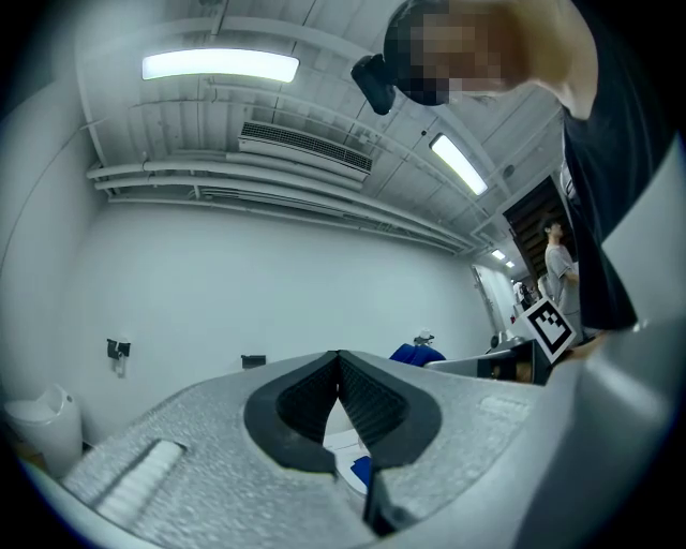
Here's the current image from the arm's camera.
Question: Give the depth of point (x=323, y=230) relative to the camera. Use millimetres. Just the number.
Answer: 1918

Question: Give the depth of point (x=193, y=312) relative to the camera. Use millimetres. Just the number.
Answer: 998

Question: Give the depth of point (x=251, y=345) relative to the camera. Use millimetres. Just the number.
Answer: 1090

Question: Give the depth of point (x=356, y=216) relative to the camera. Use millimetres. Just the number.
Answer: 2125

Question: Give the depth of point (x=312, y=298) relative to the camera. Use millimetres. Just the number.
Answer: 1472

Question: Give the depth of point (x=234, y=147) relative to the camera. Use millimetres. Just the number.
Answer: 1251

